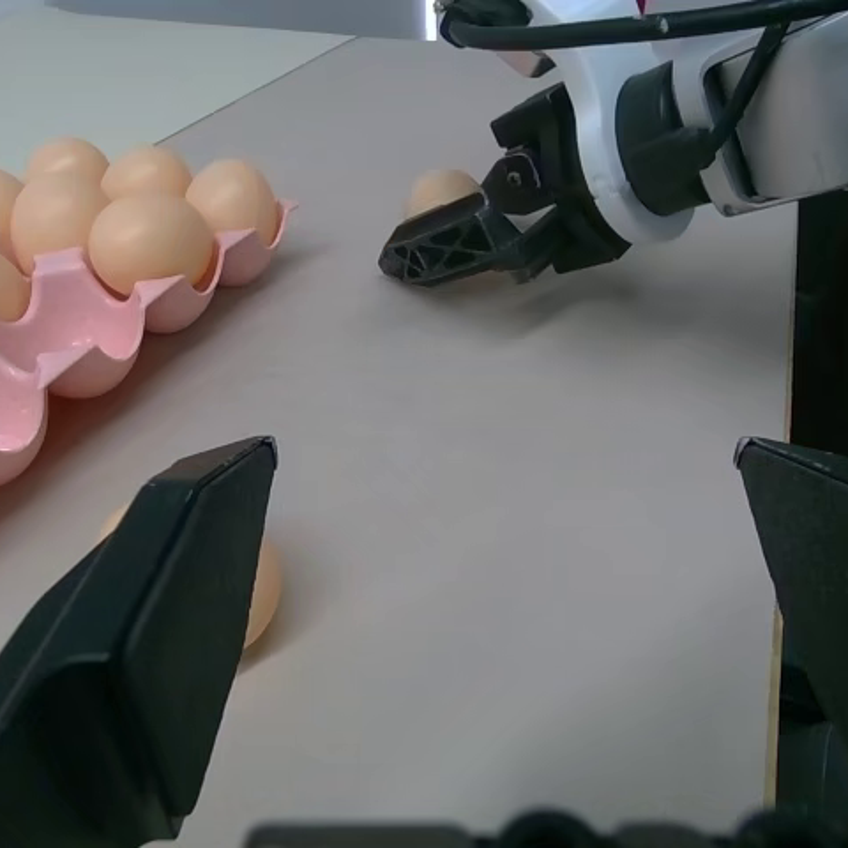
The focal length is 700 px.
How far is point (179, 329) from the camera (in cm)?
27.2
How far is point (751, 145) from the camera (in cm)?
21.4
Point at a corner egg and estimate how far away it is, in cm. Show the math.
Location: (230, 193)
Endpoints: (189, 186), (275, 207)
Size in the image = √((275 - 189)² + (207 - 186)²) = 89 px
Real size ≈ 3.5 cm
Depth = focal length · real size / size in the image = 700 · 3.5 / 89 = 27.5 cm
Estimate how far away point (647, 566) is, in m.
0.189
